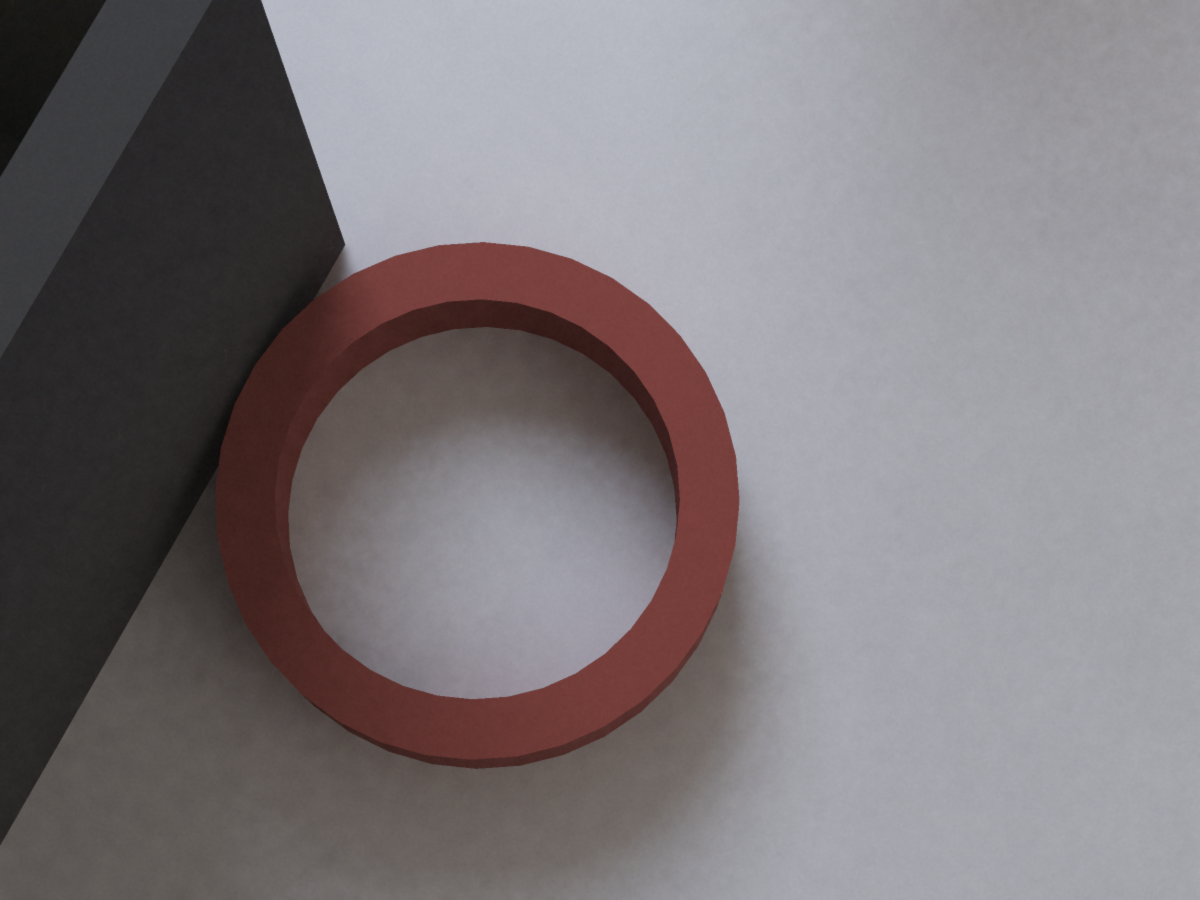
Is the separation between pixel [611, 444] and the camera under 1000 millimetres?
A. Yes
B. No
-> A. Yes
Would you say pixel [226, 171] or pixel [162, 672] is farther from the camera?
A. pixel [226, 171]
B. pixel [162, 672]
-> B. pixel [162, 672]
depth from camera for pixel [745, 704]
A. 1112 millimetres
B. 4319 millimetres
C. 2191 millimetres
D. 564 millimetres
-> D. 564 millimetres
